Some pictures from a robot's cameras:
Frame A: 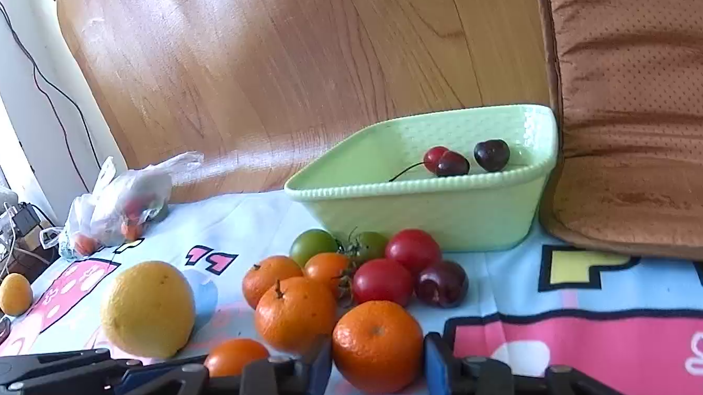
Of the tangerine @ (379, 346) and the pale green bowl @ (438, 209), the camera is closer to the tangerine.
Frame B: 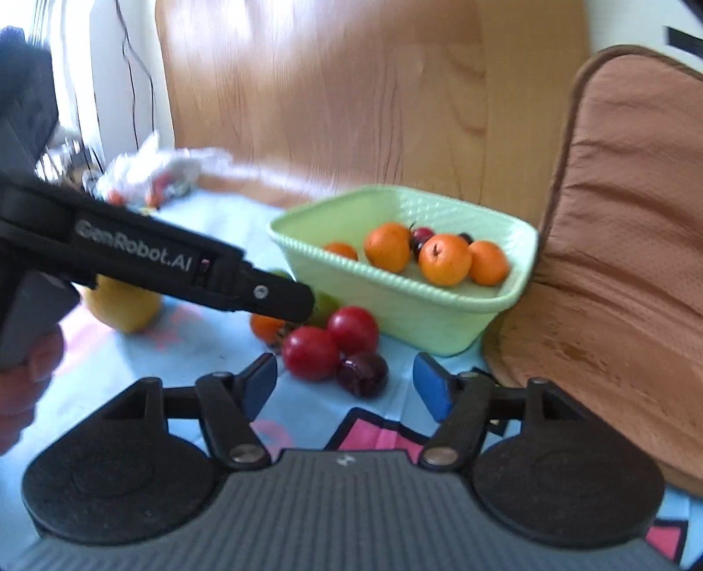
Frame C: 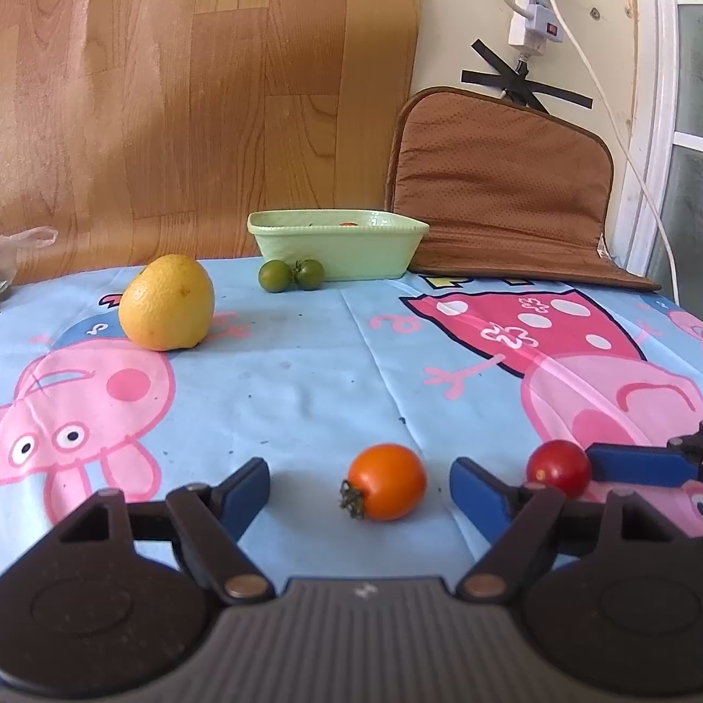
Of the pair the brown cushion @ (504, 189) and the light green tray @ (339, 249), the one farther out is the brown cushion.
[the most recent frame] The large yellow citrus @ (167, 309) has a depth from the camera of 21.1 cm.
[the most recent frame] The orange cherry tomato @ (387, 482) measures 3.0 cm across.
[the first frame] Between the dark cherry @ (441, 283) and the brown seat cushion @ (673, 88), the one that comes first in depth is the dark cherry.
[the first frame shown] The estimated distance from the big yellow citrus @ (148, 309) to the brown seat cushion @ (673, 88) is 39.4 cm.
